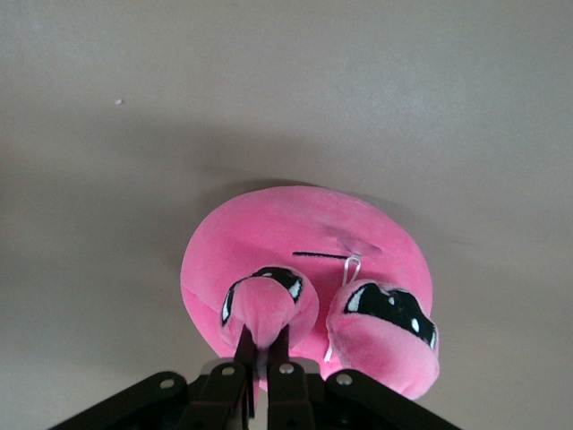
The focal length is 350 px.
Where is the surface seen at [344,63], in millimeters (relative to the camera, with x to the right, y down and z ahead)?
(46, -127, 285)

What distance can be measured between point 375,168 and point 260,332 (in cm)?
20.5

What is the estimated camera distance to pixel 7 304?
365 millimetres

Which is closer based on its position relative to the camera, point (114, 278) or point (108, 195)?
point (108, 195)

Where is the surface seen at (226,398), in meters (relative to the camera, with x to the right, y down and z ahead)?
(-0.018, 0.054, 0.102)

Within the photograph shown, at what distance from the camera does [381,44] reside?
0.28m

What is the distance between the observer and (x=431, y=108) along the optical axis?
11.42 inches

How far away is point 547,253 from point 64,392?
0.53 m

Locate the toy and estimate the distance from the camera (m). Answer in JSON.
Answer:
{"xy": [305, 260], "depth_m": 0.210}

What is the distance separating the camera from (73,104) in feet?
1.01

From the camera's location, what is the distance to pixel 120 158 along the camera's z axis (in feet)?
1.04

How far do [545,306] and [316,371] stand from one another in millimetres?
312

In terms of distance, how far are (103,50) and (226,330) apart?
10.57 inches

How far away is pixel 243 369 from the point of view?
0.12m

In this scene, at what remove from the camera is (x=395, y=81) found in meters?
0.29

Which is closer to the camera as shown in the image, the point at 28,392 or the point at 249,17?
the point at 249,17

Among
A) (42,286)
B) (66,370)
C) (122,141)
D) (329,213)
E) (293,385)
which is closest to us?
(293,385)

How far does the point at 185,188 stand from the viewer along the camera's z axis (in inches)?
12.64
